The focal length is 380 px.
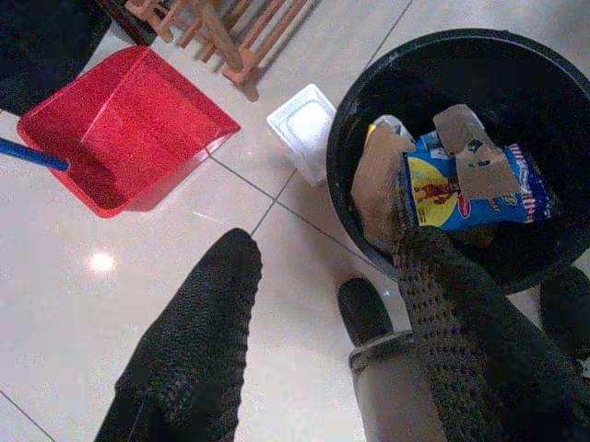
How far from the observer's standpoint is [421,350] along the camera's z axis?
90mm

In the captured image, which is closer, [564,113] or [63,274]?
[564,113]

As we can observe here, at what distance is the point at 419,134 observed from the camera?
0.533 metres

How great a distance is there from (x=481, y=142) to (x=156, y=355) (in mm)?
478

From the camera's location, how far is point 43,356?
2.181ft

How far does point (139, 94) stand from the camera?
0.684 meters

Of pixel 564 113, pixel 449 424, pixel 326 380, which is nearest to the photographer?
pixel 449 424

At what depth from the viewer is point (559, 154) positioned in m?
0.409

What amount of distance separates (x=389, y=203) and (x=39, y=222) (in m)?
0.637

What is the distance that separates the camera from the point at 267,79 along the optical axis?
25.47 inches

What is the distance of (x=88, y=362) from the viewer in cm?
65.1

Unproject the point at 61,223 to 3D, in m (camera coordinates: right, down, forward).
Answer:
(-0.439, 0.004, 0.688)

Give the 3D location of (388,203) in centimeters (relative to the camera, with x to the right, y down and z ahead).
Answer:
(11.4, -2.3, 48.1)

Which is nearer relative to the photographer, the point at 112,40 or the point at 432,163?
the point at 432,163

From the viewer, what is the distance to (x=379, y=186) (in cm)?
48.0

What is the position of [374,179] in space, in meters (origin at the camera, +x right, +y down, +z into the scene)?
(0.096, -0.054, 0.479)

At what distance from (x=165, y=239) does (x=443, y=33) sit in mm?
524

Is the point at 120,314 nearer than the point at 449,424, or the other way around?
the point at 449,424

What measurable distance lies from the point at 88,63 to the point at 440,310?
858mm

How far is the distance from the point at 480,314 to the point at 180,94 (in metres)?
0.695

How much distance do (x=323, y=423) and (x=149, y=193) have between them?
1.509 ft

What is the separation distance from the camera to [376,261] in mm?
370

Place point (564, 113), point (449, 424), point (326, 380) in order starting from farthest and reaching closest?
1. point (326, 380)
2. point (564, 113)
3. point (449, 424)
